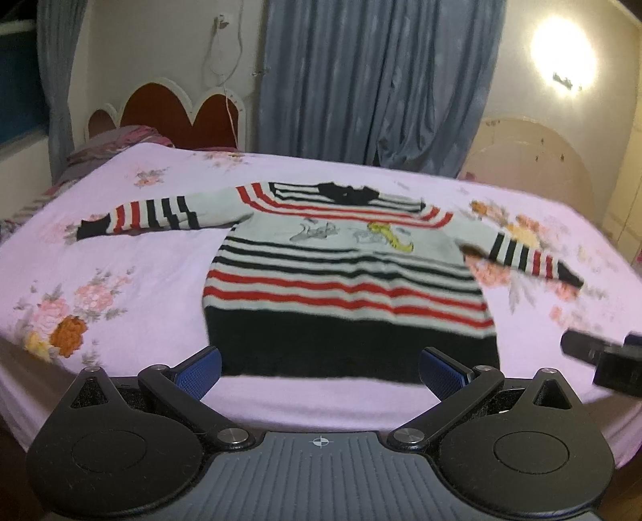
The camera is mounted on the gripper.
For point column 167, row 145 and point column 411, row 226, which is farther from the camera?
Answer: point column 167, row 145
quick q: point column 494, row 420 farther from cam than point column 139, row 133?
Answer: Nope.
distance from camera to point column 529, row 108, in feet?
Answer: 5.2
